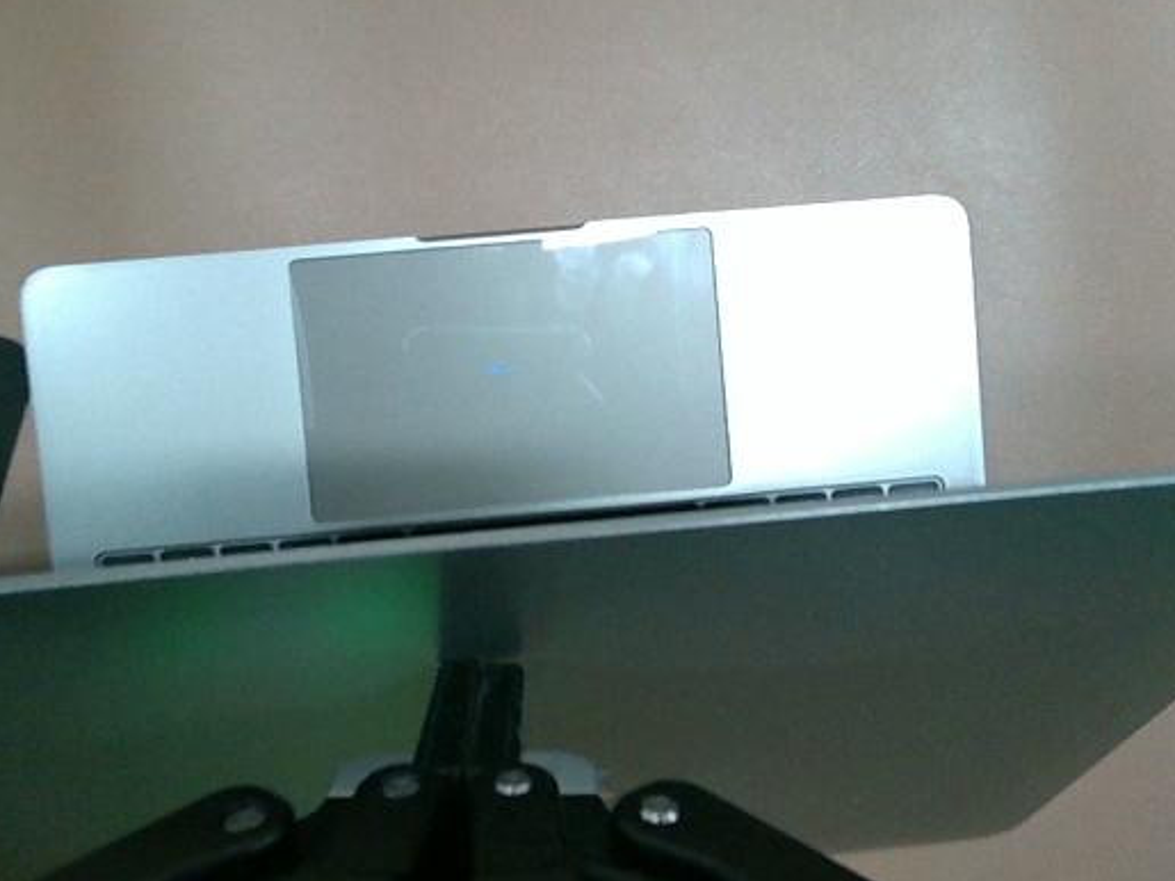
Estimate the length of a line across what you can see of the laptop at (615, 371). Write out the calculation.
Real size ≈ 30.2 cm
Opposite edges: (38, 420), (975, 342)
Size in pixels = sqrt((975 - 38)^2 + (420 - 342)^2) = 940 px
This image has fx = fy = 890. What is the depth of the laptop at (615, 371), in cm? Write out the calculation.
Distance = focal length * real size / size in pixels = 890 * 30.2 / 940 = 28.6 cm
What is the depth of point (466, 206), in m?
0.288
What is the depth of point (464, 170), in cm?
28.7
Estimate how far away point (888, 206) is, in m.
0.286
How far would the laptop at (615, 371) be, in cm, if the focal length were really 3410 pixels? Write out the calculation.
Distance = focal length * real size / size in pixels = 3410 * 30.2 / 940 = 109.6 cm
